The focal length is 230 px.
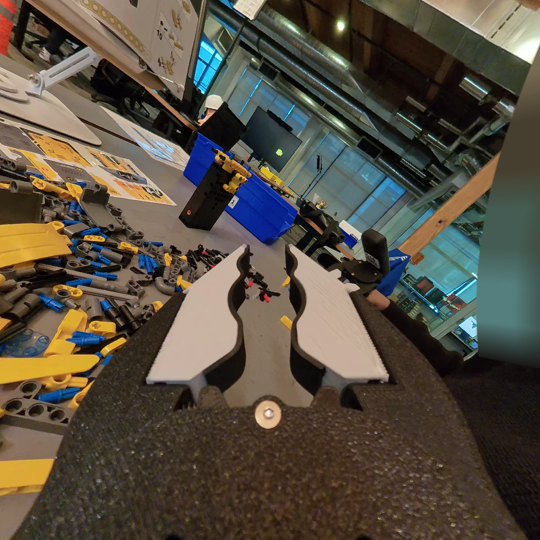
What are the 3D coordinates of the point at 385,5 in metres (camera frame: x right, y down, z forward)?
(1.083, -2.482, 2.126)

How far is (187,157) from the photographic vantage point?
75.3 cm

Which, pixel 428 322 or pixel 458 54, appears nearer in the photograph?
pixel 458 54

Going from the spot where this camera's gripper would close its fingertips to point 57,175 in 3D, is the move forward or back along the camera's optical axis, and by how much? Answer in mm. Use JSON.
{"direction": "forward", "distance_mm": 90}

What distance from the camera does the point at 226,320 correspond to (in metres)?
0.081

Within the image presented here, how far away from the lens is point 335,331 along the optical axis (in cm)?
7.8

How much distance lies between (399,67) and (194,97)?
3382 mm

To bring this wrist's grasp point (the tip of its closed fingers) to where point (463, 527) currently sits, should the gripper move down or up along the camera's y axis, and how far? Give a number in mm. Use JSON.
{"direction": "down", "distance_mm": 57}

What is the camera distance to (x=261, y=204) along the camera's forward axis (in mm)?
534

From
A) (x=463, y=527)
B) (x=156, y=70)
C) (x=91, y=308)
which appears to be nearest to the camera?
(x=463, y=527)

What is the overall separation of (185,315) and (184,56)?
0.493 metres

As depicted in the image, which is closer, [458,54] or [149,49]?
[149,49]

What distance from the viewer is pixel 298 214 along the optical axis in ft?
5.901

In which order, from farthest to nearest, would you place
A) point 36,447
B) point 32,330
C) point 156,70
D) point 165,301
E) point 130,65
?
point 156,70, point 130,65, point 165,301, point 32,330, point 36,447

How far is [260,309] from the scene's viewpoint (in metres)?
0.310

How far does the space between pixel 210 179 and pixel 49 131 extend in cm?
21.5

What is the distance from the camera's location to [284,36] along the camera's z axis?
14.071ft

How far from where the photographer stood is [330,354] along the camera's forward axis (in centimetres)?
7.0

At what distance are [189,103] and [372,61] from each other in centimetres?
344.3

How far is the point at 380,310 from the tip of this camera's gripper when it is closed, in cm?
39.4

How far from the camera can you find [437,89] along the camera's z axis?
3280 mm

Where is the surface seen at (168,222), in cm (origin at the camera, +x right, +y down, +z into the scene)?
(-14.6, -6.9, 32.6)

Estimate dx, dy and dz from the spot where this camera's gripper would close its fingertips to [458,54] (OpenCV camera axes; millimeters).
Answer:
(1690, -1912, 1875)

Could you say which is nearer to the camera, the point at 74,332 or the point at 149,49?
the point at 74,332

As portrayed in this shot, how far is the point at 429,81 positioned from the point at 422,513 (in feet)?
15.621

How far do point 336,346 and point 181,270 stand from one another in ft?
0.707

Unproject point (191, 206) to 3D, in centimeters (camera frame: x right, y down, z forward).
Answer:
(-12.0, -9.7, 34.7)
